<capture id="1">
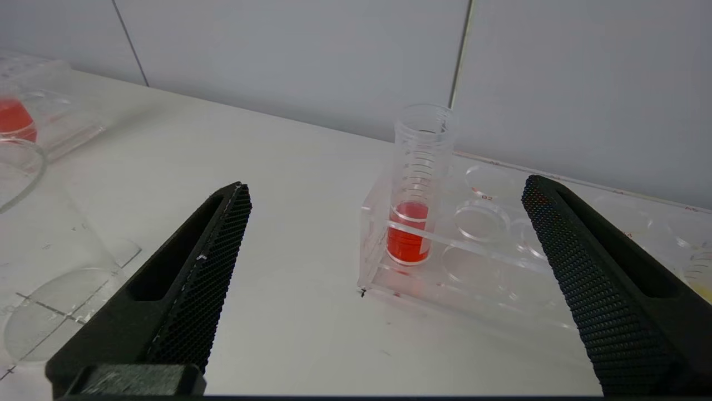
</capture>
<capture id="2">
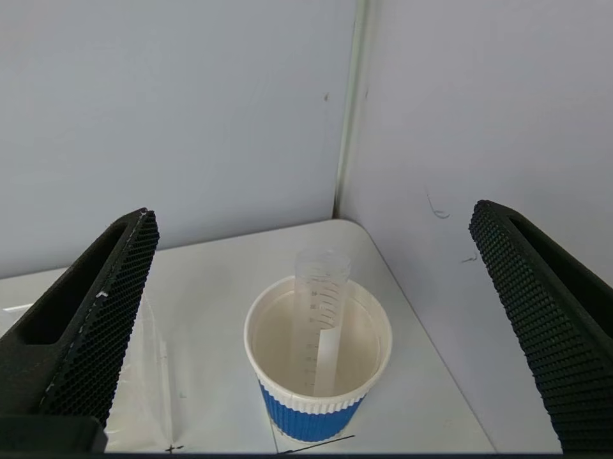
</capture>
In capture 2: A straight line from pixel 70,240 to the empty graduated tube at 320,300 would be 9.8 inches long.
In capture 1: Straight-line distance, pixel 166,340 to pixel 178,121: 15.4 inches.
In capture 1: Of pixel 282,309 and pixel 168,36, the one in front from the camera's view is pixel 282,309.
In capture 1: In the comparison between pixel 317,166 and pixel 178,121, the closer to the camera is pixel 317,166.
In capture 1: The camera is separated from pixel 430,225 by 8.1 inches.
